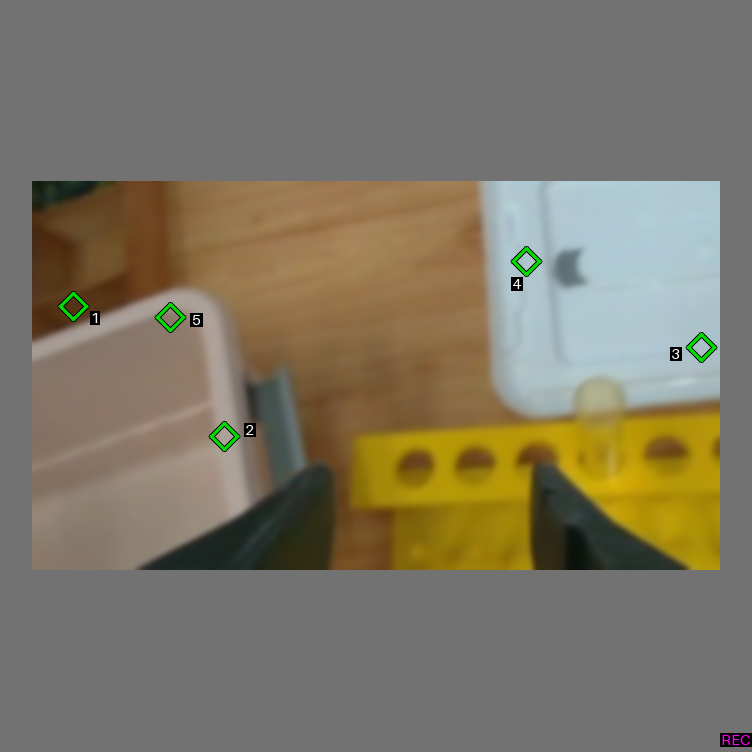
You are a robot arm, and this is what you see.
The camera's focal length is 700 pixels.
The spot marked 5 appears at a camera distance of 15.2 inches.
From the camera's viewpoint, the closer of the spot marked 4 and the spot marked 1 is the spot marked 4.
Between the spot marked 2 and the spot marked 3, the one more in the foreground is the spot marked 2.
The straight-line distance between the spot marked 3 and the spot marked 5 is 12.4 inches.
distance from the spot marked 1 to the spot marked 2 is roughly 11.1 inches
